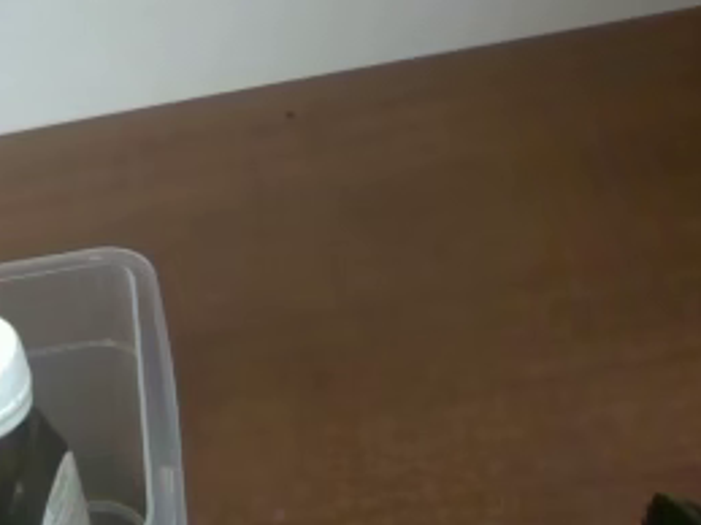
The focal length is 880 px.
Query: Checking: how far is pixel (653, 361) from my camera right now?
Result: Its depth is about 37.6 cm.
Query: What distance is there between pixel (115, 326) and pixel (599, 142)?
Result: Roughly 33.8 cm in a straight line.
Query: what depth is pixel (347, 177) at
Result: I'd say 50.9 cm.
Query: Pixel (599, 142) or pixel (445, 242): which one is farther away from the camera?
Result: Pixel (599, 142), it's more distant.
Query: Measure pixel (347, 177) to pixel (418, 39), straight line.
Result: My estimate is 17.2 cm.
